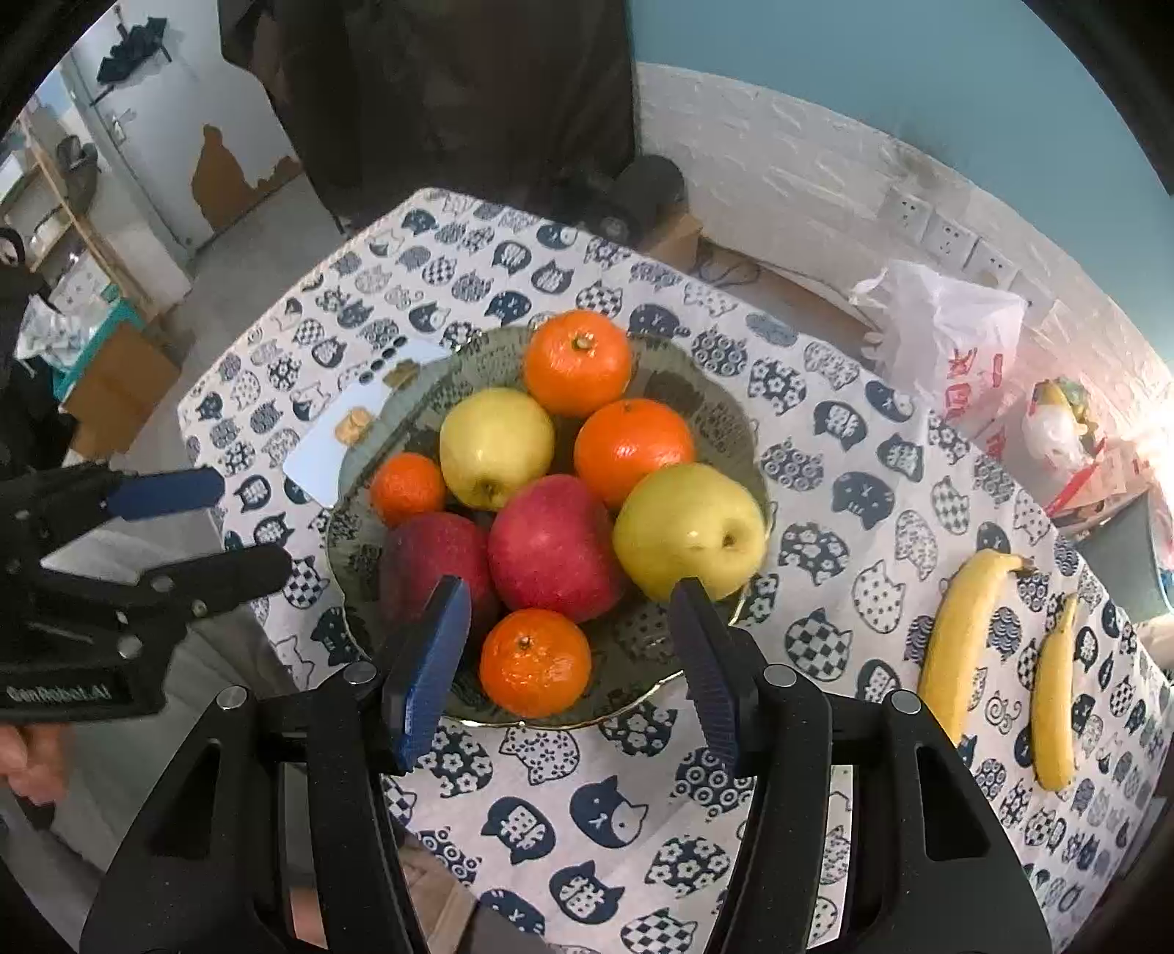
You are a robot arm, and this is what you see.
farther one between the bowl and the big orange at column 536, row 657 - The bowl.
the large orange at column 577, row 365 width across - 65 mm.
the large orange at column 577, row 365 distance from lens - 242 mm.
